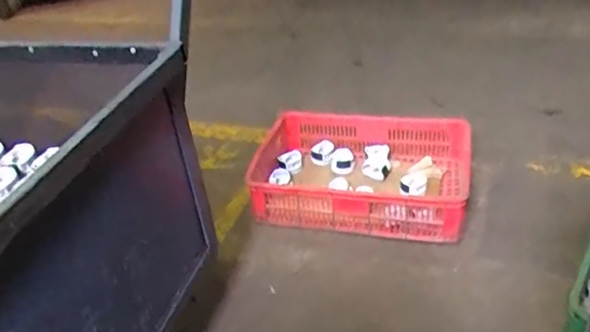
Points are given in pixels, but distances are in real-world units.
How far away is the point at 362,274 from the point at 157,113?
70.1cm

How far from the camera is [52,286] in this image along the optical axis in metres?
0.75

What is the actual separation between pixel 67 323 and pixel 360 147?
1209 millimetres

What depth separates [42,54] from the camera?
1081 mm

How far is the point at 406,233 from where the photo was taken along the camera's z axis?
151.1 cm

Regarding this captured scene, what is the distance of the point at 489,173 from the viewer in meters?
1.68

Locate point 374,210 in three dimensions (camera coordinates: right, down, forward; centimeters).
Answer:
(22.0, 12.2, 155.1)

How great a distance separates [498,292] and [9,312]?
102.6 cm

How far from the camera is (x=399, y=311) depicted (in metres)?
1.32

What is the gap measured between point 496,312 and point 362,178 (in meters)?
0.67

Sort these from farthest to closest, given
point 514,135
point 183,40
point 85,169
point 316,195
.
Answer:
point 514,135 → point 316,195 → point 183,40 → point 85,169

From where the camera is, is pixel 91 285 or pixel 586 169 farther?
pixel 586 169

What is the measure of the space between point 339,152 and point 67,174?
1.20m

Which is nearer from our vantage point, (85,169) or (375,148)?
(85,169)

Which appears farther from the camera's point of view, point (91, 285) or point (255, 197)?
point (255, 197)

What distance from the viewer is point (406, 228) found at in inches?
59.55

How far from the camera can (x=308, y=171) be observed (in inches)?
73.27

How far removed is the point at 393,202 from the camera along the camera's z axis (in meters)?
1.55

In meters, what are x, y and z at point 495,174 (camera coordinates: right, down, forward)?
(0.601, 0.025, 1.682)

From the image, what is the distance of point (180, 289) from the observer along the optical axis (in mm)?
1110

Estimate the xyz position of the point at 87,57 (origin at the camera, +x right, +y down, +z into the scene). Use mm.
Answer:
(-398, -209, 1075)

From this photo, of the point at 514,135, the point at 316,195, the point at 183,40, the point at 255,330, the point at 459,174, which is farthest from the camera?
the point at 514,135

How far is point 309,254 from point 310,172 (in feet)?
1.28
